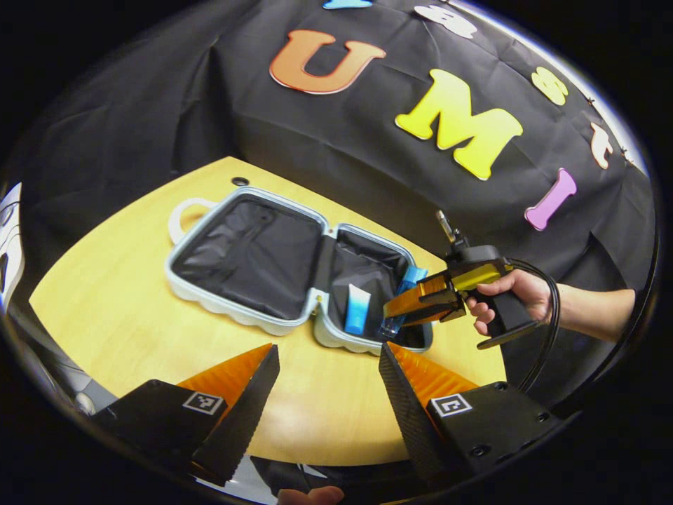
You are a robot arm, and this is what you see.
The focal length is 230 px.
the open suitcase at [289, 271] depth estimate: 340 mm
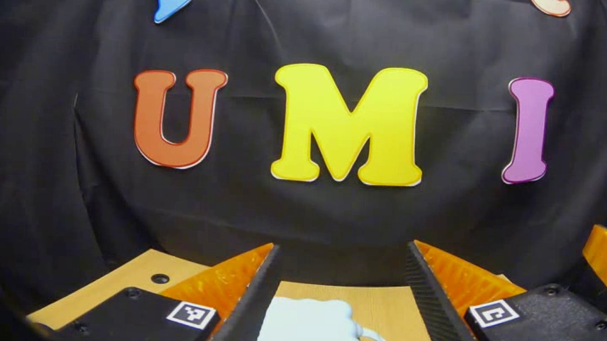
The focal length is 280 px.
the table at [402, 322] depth estimate: 462 mm
